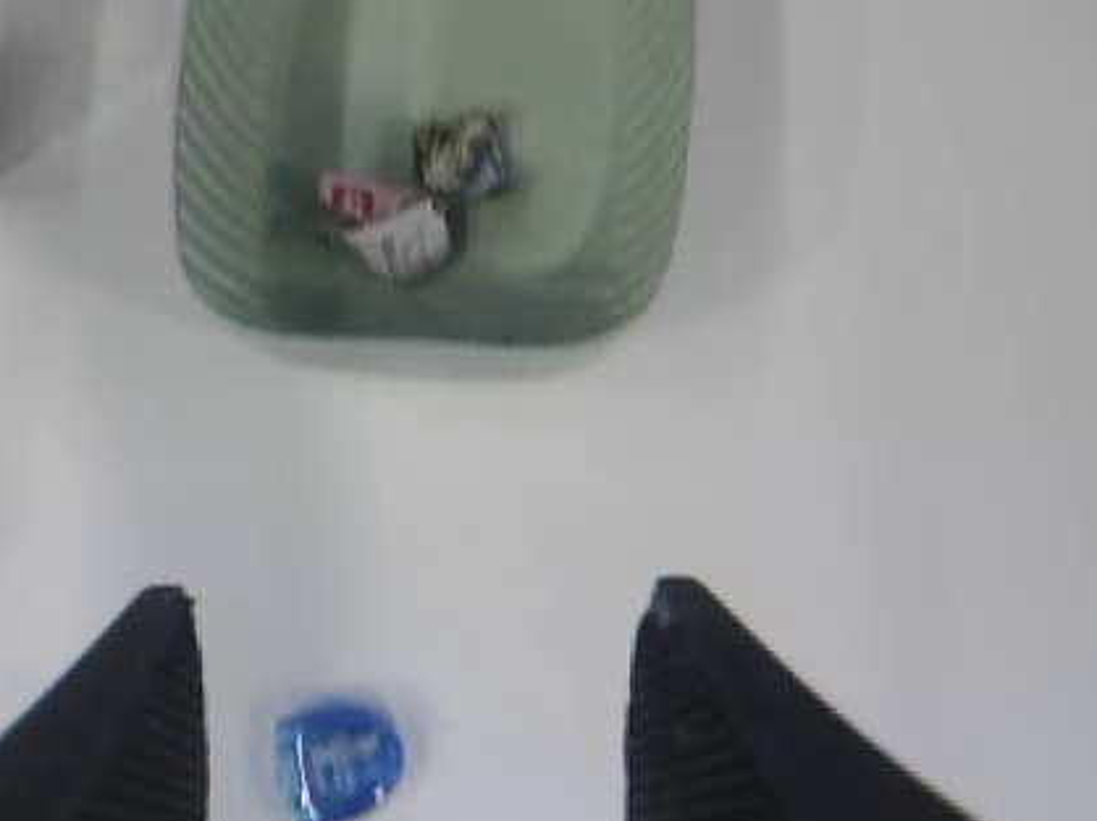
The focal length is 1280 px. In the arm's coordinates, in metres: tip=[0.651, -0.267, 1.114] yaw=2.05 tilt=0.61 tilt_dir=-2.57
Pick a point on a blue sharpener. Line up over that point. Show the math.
Blue sharpener: at (339, 761)
Going straight down, the gripper lands at: (451, 593)
Gap right in the image ~ -0.036 m
Gap up in the image ~ -0.052 m
Image right, in the arm's axes = (cos(yaw), sin(yaw)) = (cos(2.05), sin(2.05)) = (-0.461, 0.887)
Image up, in the arm's axes = (-sin(yaw), cos(yaw)) = (-0.887, -0.461)
Move = gap right * image right + gap up * image up = -0.036 * (-0.461, 0.887) + (-0.052) * (-0.887, -0.461) = (0.063, -0.008) m
New position = tip + move = (0.651, -0.267) + (0.063, -0.008) = (0.714, -0.275) m
Length of the move = sqrt(0.063**2 + (-0.008)**2) = 0.064 m
Lined up to begin with (within 0.02 m)? 0.064 >= 0.02, so no
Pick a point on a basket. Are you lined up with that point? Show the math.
Basket: at (234, 85)
Going straight down, the gripper lands at: (451, 593)
Gap right in the image ~ -0.072 m
Gap up in the image ~ 0.174 m
Image right, in the arm's axes = (cos(yaw), sin(yaw)) = (cos(2.05), sin(2.05)) = (-0.461, 0.887)
Image up, in the arm's axes = (-sin(yaw), cos(yaw)) = (-0.887, -0.461)
Move = gap right * image right + gap up * image up = -0.072 * (-0.461, 0.887) + 0.174 * (-0.887, -0.461) = (-0.121, -0.144) m
New position = tip + move = (0.651, -0.267) + (-0.121, -0.144) = (0.530, -0.411) m
Length of the move = sqrt((-0.121)**2 + (-0.144)**2) = 0.188 m
Lined up (within 0.02 m)? 0.188 >= 0.02, so no
